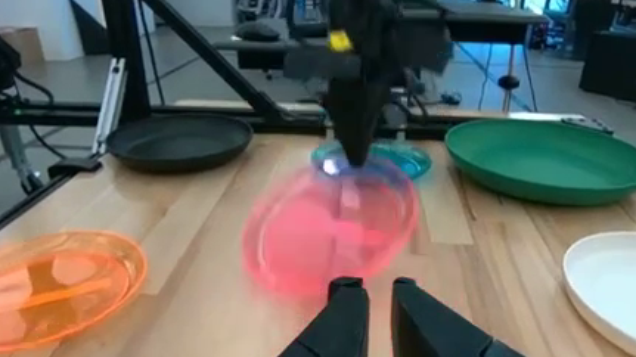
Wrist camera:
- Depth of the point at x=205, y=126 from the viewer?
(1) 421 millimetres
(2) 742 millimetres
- 2
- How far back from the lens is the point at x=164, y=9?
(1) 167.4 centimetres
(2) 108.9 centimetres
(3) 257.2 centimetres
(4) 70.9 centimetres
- 4
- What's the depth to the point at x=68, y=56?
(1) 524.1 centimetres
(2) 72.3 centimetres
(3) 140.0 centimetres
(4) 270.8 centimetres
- 1
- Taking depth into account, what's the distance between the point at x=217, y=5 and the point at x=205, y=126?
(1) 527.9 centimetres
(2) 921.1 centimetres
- 1
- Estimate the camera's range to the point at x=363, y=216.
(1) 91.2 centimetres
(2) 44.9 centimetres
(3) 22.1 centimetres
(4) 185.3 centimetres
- 2
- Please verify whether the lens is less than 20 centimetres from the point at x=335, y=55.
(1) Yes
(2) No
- 2
